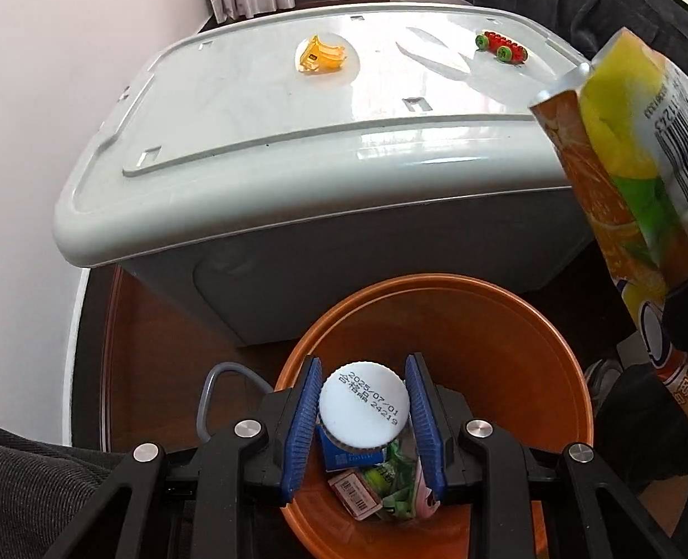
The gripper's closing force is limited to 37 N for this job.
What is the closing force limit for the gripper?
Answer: 37 N
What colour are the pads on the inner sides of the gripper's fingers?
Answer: The pads on the gripper's fingers are blue.
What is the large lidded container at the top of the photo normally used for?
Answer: It is normally used for storing household things.
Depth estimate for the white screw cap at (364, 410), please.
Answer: ~10.5cm
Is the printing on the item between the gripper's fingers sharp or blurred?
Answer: Sharp enough to read
